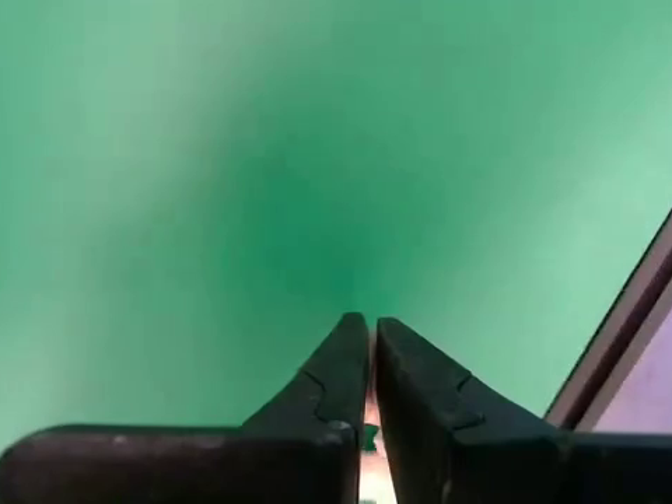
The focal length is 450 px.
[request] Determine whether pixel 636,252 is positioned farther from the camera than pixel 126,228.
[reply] Yes
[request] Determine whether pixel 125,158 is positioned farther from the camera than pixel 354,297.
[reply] No
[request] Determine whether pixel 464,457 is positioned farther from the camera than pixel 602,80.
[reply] No
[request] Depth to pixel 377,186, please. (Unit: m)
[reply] 0.130 m or so.
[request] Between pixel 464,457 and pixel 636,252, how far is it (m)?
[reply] Roughly 0.131 m in a straight line.
